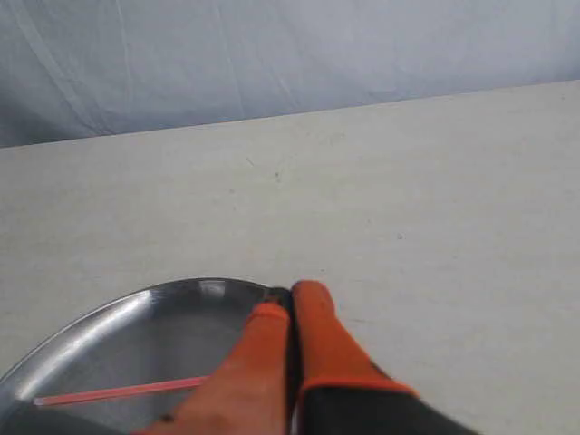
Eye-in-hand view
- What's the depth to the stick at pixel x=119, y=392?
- approximately 318 millimetres
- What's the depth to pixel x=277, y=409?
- approximately 66 millimetres
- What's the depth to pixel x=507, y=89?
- approximately 641 millimetres
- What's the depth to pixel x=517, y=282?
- approximately 350 millimetres
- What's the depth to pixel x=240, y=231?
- approximately 455 millimetres
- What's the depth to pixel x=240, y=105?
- approximately 721 millimetres
